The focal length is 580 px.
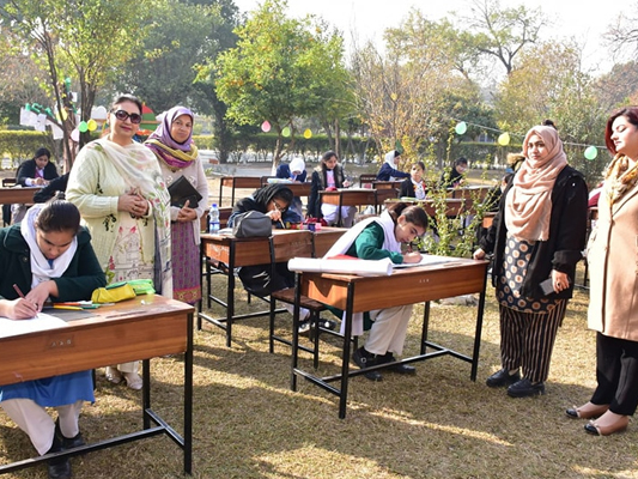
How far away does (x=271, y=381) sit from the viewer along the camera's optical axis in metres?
3.96

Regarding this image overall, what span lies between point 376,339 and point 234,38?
101 ft

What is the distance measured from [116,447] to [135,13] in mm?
9950

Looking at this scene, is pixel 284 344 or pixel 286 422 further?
pixel 284 344

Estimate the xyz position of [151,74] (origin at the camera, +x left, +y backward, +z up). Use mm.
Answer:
(8429, -28895, 8276)

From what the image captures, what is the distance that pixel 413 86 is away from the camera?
1515 centimetres

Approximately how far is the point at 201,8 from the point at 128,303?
3166cm

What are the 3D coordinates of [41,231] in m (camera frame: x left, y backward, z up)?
(1.25, -2.56, 0.04)

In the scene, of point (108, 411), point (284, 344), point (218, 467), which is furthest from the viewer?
point (284, 344)

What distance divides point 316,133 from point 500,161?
31.7ft

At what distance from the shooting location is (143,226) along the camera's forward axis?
364 centimetres

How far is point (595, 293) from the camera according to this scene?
11.0ft

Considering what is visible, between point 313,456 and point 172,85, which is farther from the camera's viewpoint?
point 172,85

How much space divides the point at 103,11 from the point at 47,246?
9.23 metres

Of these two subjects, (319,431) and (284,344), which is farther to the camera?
(284,344)

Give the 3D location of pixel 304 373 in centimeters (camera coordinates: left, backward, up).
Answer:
(9, -374, -86)

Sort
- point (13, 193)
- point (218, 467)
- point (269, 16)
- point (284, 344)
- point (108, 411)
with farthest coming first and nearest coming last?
point (269, 16) > point (13, 193) > point (284, 344) > point (108, 411) > point (218, 467)

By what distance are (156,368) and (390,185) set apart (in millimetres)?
7853

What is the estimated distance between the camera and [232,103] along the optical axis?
1721 cm

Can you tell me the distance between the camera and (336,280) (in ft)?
11.3

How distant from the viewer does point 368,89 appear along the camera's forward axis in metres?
15.9

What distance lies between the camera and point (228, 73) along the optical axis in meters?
16.7

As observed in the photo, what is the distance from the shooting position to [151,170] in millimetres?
3668
